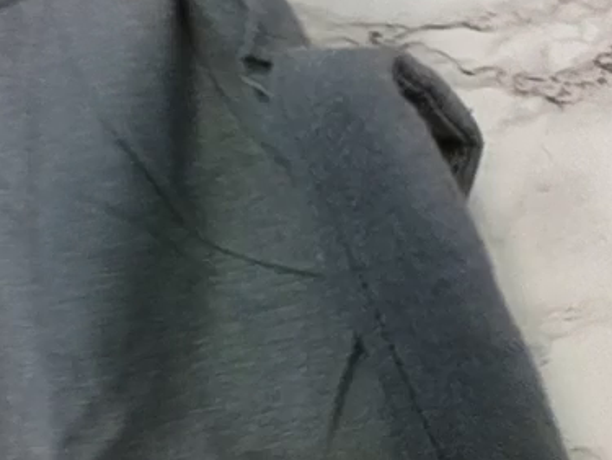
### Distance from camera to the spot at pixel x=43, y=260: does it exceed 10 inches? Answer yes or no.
No.

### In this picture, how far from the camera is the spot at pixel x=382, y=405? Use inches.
4.7

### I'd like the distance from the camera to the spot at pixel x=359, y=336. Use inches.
4.7

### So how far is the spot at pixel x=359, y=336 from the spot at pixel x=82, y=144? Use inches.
3.1

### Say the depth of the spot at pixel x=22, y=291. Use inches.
4.9

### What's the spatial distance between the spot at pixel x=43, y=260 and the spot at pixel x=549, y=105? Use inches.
5.1

